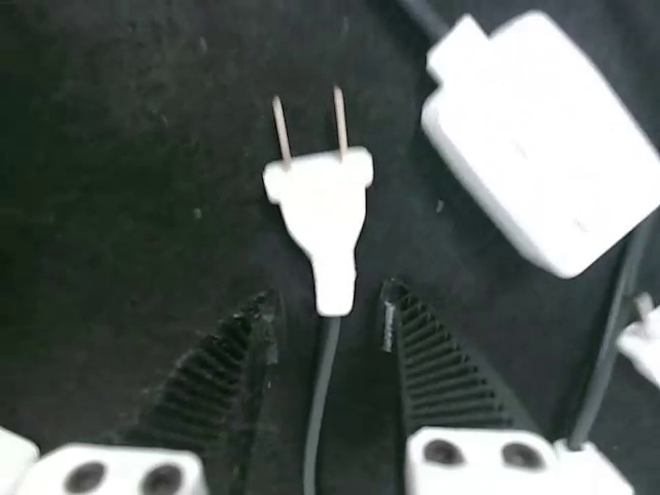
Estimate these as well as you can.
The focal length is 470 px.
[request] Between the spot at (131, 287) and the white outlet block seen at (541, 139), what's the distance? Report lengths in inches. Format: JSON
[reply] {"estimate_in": 4.0}
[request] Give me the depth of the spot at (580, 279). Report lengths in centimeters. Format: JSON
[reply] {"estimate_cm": 12.6}
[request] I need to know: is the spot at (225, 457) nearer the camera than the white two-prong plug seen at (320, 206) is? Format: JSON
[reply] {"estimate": true}
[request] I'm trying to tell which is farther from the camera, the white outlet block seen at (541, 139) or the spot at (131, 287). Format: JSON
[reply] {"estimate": "spot at (131, 287)"}
